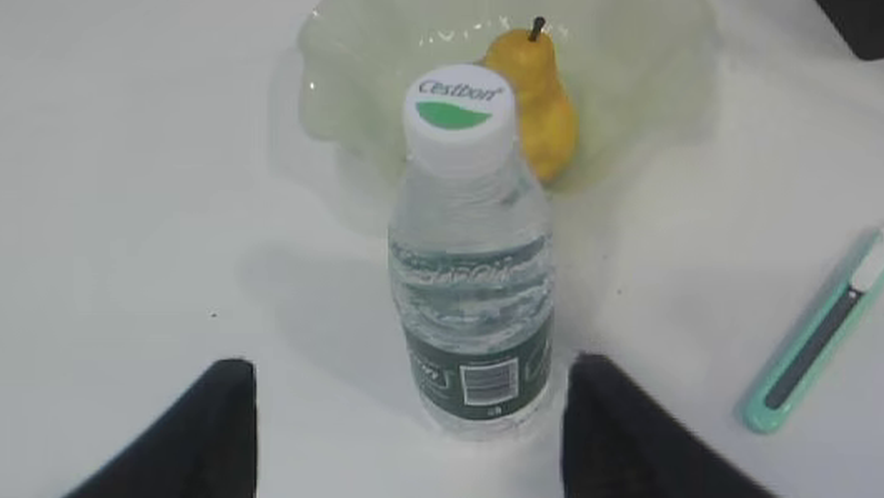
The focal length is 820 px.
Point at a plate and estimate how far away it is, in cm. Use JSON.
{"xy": [362, 25], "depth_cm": 47.3}
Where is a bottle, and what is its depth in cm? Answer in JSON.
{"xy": [468, 278], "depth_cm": 26.0}
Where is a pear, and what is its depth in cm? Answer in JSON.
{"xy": [535, 112], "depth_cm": 38.8}
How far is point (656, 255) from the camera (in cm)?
39.9
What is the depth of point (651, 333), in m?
0.373
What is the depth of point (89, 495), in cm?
8.1
